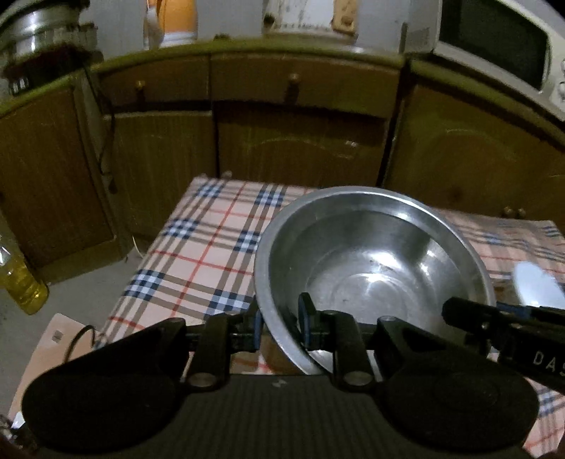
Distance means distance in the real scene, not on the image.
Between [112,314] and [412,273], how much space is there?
0.29 m

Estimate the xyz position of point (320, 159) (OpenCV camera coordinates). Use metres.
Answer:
(0.082, -0.173, 0.532)

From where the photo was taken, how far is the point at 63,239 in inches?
25.58

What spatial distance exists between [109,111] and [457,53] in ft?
2.81

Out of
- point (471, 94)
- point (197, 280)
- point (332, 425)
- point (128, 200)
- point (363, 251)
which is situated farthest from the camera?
point (128, 200)

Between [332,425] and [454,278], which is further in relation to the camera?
[454,278]

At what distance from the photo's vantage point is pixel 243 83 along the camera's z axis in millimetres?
437

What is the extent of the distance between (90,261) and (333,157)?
0.86m

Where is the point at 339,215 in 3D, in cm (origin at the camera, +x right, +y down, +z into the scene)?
(4.5, -2.0, 20.4)

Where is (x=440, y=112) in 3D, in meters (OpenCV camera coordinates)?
(0.310, -0.251, 0.401)

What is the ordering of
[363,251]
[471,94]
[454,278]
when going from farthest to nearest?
[471,94] > [363,251] > [454,278]

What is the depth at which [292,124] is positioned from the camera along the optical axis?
49.7 cm

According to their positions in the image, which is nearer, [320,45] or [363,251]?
[363,251]

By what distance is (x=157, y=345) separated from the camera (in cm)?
7.4

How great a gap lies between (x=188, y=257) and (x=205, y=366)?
9.43 inches

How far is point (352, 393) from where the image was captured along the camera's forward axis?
5.5cm

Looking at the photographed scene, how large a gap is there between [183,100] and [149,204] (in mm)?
333

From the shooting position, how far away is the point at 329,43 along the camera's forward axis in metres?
0.38

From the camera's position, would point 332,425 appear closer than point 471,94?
Yes

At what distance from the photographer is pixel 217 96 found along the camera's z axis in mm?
465

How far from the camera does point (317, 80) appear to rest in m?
0.41

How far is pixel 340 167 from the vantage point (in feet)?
1.75

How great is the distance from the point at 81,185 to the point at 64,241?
0.21 metres
